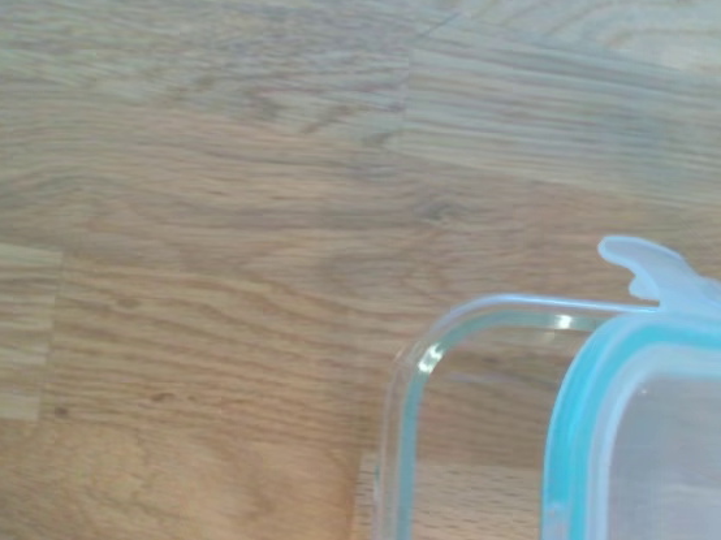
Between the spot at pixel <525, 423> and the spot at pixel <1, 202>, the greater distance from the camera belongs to the spot at pixel <525, 423>.
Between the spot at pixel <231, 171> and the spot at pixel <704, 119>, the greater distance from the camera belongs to the spot at pixel <704, 119>.
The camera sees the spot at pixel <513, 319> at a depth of 27.3cm.
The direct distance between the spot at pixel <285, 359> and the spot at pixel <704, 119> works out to 18.2cm.
